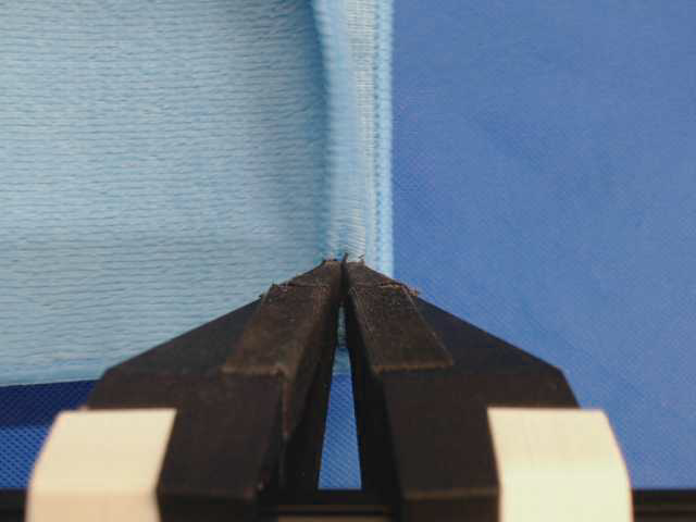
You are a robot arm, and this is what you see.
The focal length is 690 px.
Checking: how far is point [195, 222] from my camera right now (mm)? Looks like 166 millimetres.
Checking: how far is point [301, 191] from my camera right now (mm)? Looks like 165 millimetres.
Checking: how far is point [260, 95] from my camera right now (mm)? Looks like 169 millimetres.
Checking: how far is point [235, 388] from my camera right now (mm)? Looks like 80 millimetres.
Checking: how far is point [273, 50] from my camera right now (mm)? Looks like 169 millimetres.
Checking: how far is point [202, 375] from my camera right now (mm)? Looks like 83 millimetres.
